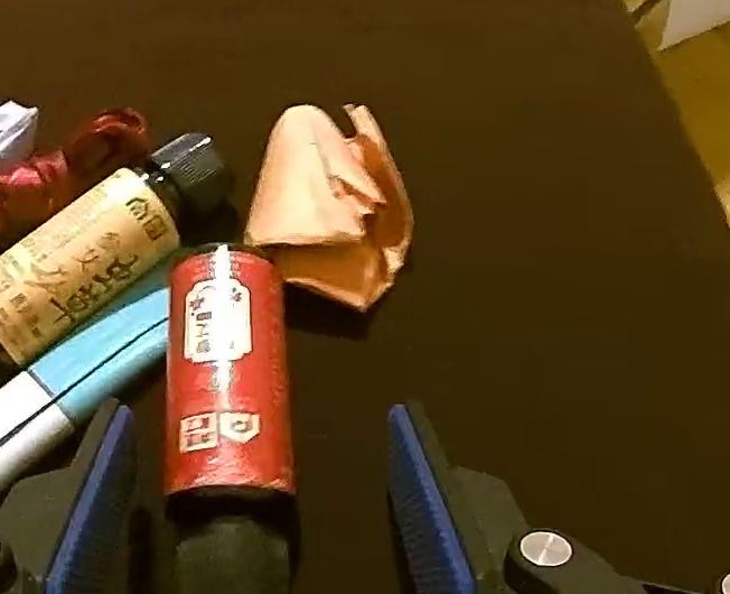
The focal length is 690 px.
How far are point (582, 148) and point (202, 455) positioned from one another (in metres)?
0.131

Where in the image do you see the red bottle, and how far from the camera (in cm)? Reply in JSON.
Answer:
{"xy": [228, 377], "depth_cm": 11.2}

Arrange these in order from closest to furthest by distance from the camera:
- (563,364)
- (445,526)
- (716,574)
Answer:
(445,526) → (716,574) → (563,364)

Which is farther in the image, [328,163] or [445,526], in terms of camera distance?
[328,163]

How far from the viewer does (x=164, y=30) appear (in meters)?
0.222

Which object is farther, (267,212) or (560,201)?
(560,201)

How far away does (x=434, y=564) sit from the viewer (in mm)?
86

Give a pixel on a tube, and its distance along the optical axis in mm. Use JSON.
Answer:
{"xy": [38, 421], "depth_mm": 127}

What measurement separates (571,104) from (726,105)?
109.7 centimetres

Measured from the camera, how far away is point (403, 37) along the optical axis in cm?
21.2

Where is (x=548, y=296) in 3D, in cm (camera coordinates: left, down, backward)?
(-4.2, 0.0, -15.3)

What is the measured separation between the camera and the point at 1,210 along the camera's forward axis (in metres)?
0.147

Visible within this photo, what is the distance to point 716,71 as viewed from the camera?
1.130 m

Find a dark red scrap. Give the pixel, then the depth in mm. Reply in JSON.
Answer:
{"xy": [38, 186], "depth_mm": 151}

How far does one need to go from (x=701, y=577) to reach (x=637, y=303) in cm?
6.4

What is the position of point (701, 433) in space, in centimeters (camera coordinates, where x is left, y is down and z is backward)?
(-7.2, 2.9, -13.2)

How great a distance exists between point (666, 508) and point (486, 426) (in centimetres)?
4.1

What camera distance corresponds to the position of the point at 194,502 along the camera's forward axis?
0.343 ft

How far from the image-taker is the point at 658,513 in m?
0.123

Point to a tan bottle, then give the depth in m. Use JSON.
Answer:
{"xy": [83, 270], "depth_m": 0.140}

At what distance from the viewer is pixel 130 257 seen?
0.147 m
